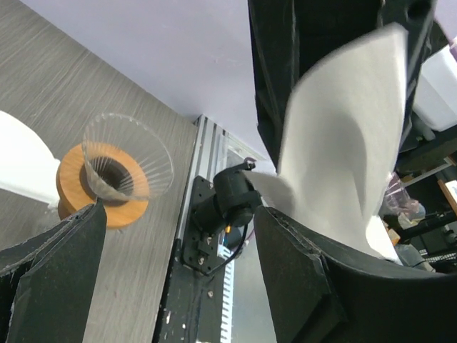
Prompt: How far apart are the jaw tips and the filter at pixel x=342, y=143?
A: 1.8 inches B: 0.7 inches C: 3.0 inches D: 1.1 inches
Response: C

